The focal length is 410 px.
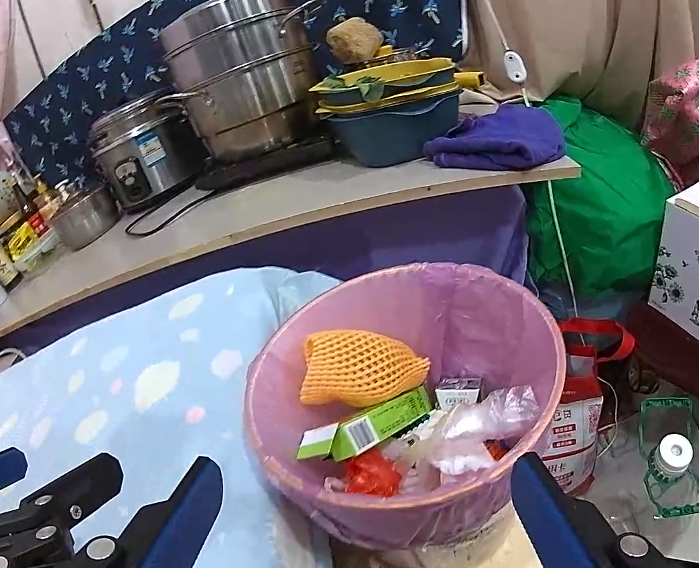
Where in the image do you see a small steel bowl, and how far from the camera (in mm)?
(82, 223), 861 mm

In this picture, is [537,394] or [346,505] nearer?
[346,505]

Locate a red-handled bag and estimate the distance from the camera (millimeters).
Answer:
(587, 398), 686 millimeters

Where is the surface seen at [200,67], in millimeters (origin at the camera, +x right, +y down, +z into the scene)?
(-265, -397, 640)

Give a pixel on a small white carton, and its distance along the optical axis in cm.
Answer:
(459, 391), 39.2 cm

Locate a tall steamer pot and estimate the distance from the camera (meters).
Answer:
[236,76], 0.645 meters

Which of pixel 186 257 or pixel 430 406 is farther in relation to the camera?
pixel 186 257

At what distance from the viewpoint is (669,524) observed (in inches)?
19.21

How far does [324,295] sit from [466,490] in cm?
23.9

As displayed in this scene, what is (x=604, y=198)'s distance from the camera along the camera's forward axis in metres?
0.59

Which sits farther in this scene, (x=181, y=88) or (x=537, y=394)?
(x=181, y=88)

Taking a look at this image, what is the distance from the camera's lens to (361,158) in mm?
646

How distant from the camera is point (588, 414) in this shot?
689 mm

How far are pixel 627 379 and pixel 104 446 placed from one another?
1.12 meters

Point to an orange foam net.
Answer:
(358, 368)

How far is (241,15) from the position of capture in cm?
59.4

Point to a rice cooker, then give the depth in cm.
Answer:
[138,157], 82.1 cm

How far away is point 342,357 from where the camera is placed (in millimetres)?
357

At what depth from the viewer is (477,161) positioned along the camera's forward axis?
528 mm

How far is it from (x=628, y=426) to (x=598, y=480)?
213mm

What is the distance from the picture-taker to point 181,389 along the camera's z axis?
0.38 metres

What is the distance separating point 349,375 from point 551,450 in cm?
58.4

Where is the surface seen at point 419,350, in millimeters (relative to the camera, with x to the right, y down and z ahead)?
(73, 68, 420)
